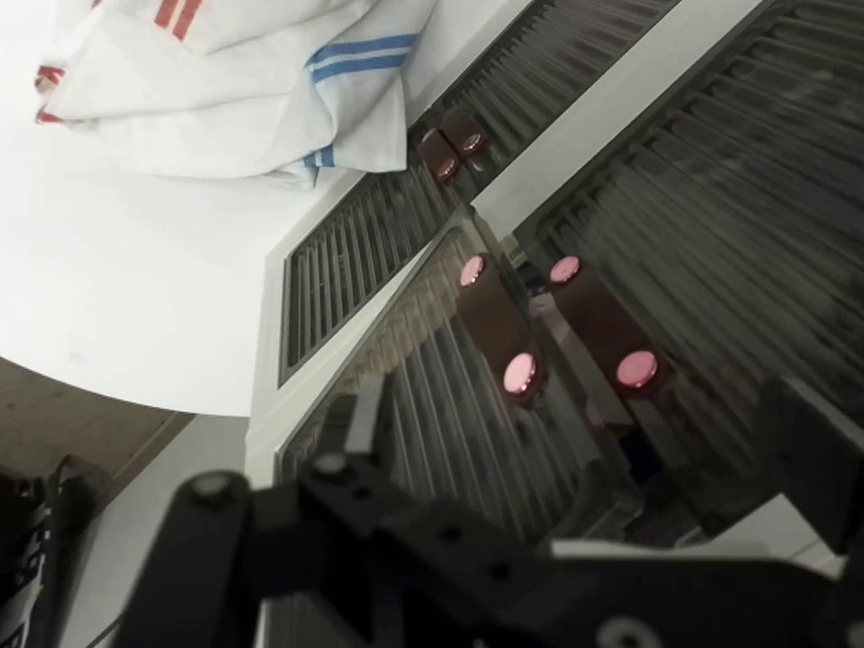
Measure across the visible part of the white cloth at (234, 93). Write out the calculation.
Real span: about 28.9 cm
Edge pixels: (40, 93), (403, 93)
Apparent span = 403 - 40 = 363 px
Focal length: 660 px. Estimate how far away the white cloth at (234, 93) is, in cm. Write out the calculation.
Distance = focal length * real span / apparent span = 660 * 28.9 / 363 = 52.5 cm
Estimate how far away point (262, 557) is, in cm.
10.9
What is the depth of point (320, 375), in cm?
42.3
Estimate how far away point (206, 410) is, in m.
0.756
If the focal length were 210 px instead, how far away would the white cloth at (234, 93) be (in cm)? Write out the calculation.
Distance = focal length * real span / apparent span = 210 * 28.9 / 363 = 16.7 cm
